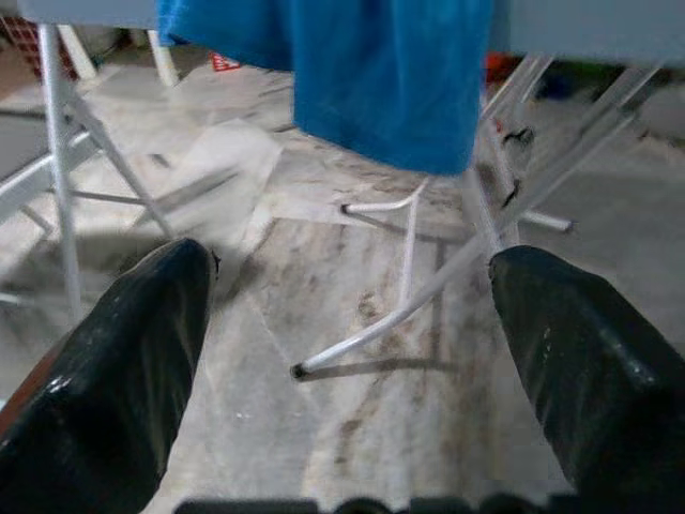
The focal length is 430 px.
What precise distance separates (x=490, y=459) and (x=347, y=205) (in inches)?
27.37

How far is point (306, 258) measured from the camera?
1.093 metres

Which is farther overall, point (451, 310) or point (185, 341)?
point (451, 310)

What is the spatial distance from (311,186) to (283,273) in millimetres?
339

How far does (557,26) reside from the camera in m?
0.216

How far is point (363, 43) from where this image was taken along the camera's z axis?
0.206 m

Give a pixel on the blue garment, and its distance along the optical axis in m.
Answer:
(375, 76), 0.213 m

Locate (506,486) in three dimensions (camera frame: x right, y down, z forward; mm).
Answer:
(278, 394, 722)

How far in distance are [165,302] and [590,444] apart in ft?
0.238

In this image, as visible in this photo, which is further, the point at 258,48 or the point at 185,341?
the point at 258,48

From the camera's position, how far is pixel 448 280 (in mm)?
691

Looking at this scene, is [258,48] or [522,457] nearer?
[258,48]

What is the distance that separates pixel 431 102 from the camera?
0.692ft

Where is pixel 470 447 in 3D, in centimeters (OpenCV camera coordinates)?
(23.0, 34.7, 76.8)

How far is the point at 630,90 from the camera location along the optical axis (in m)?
0.440

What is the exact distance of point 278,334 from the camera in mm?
941

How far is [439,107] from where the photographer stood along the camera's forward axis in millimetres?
212

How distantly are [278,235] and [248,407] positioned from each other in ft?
1.555
